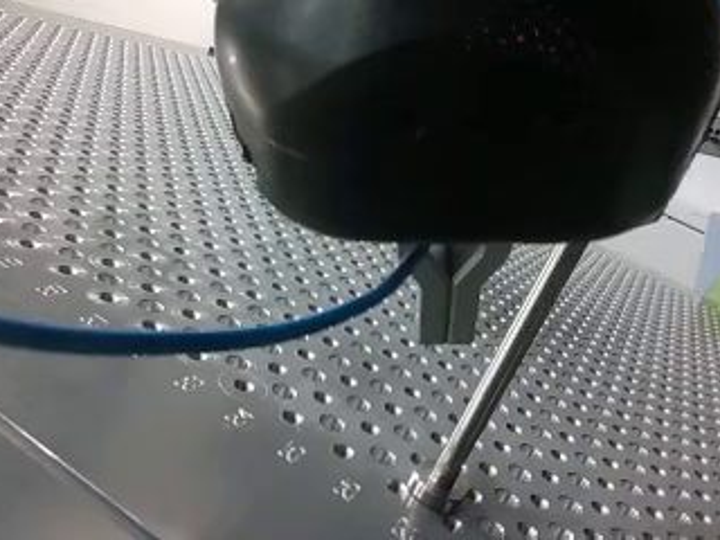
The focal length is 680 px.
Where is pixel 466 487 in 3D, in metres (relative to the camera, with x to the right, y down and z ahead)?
(0.034, 0.068, 0.212)

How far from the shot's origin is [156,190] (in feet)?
1.189

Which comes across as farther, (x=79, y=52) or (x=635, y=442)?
(x=79, y=52)

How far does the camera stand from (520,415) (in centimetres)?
28.6

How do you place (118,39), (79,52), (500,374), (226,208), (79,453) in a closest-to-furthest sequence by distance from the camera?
(79,453) → (500,374) → (226,208) → (79,52) → (118,39)

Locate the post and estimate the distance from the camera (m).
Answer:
(496, 376), 0.195 m

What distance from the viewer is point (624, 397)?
0.353 metres

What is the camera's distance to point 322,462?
8.03 inches

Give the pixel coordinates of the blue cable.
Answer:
(194, 336)

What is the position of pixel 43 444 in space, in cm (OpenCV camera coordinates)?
(-7.6, 4.2, 16.9)

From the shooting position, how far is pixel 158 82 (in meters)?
0.612

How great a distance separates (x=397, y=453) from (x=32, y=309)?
0.407ft

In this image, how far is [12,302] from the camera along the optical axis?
0.722 feet

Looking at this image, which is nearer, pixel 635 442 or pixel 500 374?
pixel 500 374

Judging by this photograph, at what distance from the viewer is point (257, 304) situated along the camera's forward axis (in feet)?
0.937

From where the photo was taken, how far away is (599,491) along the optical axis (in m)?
0.252

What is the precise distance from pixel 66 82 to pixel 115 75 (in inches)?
3.35

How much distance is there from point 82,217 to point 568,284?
37.3cm

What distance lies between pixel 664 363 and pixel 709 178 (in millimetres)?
1015
